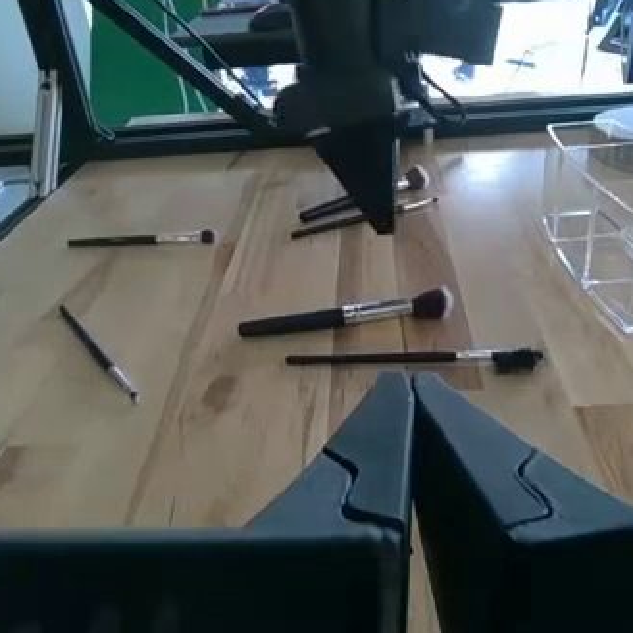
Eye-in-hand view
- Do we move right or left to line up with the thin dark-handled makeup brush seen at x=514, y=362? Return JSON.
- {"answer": "right"}
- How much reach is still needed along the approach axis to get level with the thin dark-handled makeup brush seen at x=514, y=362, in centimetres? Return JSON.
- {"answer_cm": 23.0}
